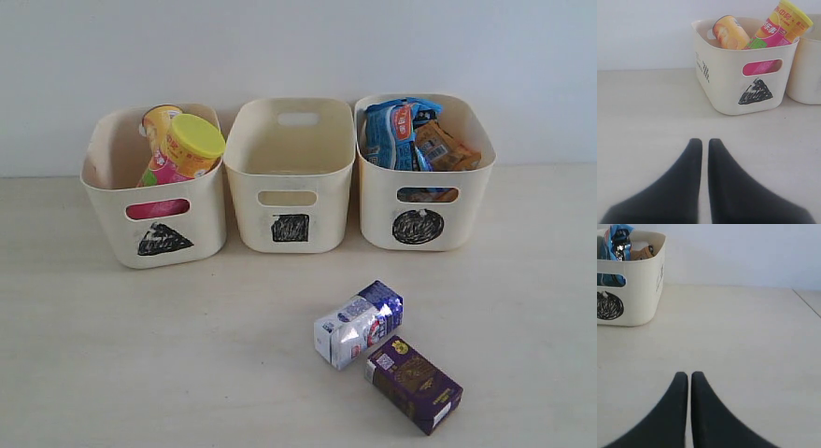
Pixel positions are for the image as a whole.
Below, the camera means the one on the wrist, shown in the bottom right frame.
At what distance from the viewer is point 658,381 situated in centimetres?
35.6

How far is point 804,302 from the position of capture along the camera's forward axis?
2.110 ft

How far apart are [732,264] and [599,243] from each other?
1.147ft

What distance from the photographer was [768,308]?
59.3cm

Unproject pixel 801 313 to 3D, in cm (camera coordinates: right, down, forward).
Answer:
(22.7, -5.7, 58.9)

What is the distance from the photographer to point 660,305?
55.3cm

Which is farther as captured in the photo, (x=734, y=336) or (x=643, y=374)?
(x=734, y=336)

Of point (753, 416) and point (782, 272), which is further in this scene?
point (782, 272)

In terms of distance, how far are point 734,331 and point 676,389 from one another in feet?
1.33

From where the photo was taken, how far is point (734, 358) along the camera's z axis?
419mm

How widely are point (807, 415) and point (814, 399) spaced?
3.6 cm

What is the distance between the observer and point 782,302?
632mm

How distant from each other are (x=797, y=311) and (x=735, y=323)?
0.18 metres

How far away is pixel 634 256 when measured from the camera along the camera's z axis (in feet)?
1.82

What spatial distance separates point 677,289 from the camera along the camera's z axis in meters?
0.64

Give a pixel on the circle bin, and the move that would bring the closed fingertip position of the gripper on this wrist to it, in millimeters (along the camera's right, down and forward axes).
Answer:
(615,293), offset (-162, -104, 288)

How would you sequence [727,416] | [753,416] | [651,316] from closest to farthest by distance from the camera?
1. [727,416]
2. [753,416]
3. [651,316]

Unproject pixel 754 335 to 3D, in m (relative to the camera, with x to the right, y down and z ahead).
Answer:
(0.094, -0.002, 0.488)
